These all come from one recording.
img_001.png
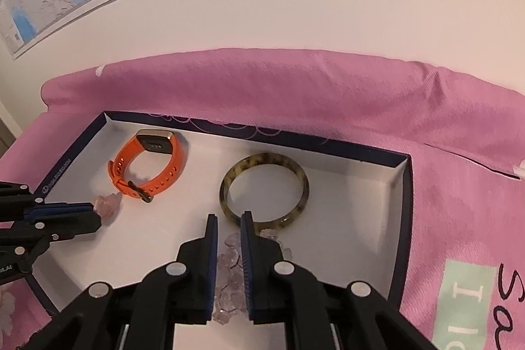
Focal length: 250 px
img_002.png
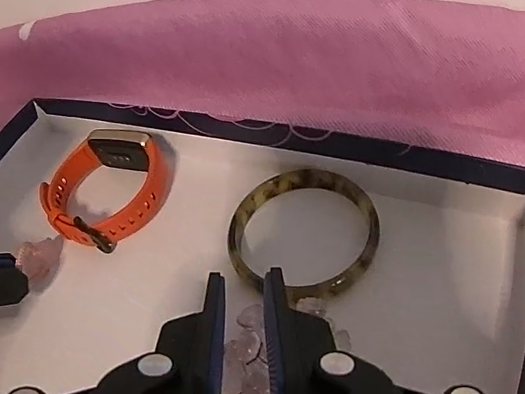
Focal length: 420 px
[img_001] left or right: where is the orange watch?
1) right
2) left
2
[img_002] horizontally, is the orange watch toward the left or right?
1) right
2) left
2
